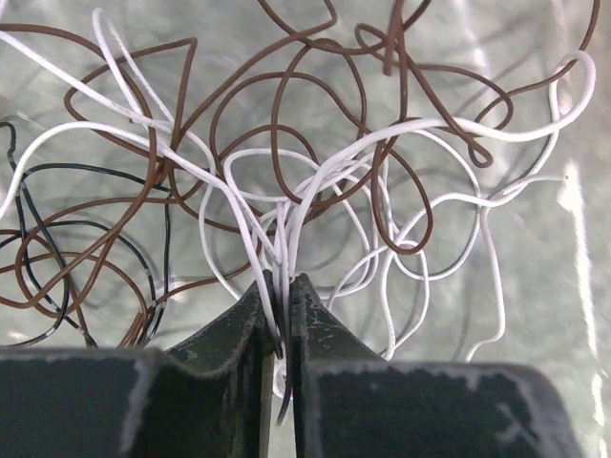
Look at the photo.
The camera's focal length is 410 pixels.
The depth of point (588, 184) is 17.8 cm.
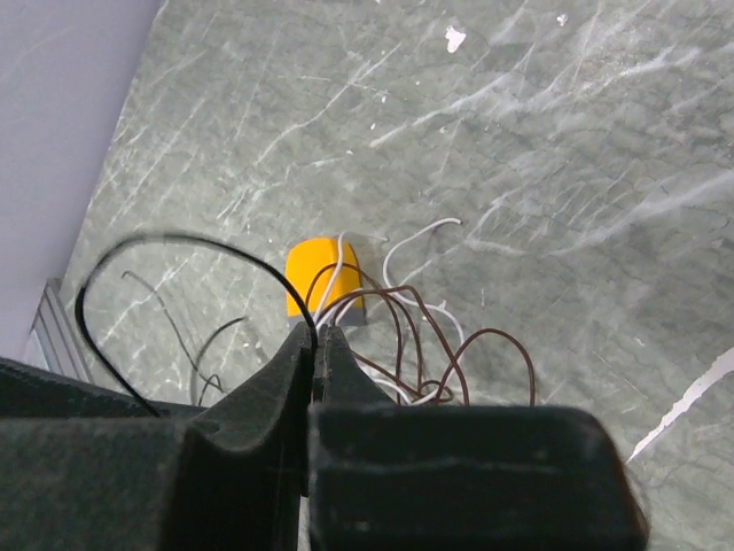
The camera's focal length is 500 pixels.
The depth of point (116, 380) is 46.5 cm.
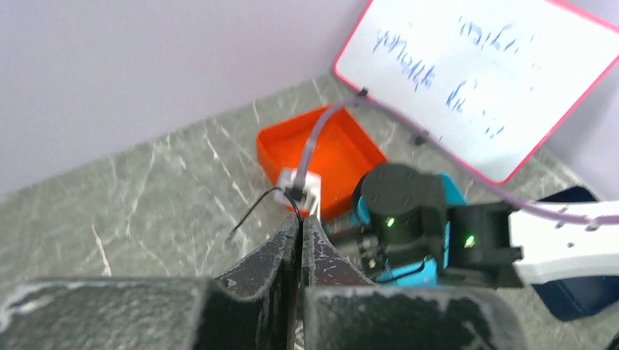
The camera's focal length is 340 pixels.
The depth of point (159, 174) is 59.4 cm.
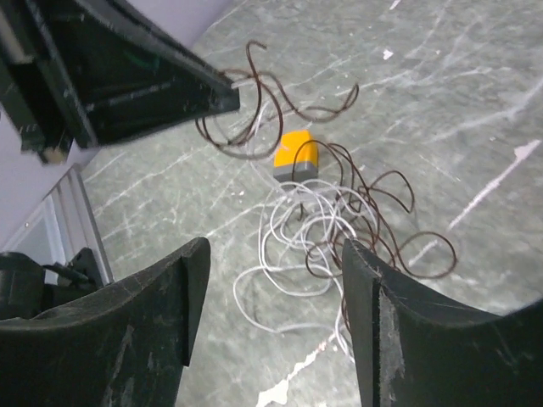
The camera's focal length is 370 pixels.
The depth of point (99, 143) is 18.9 cm.
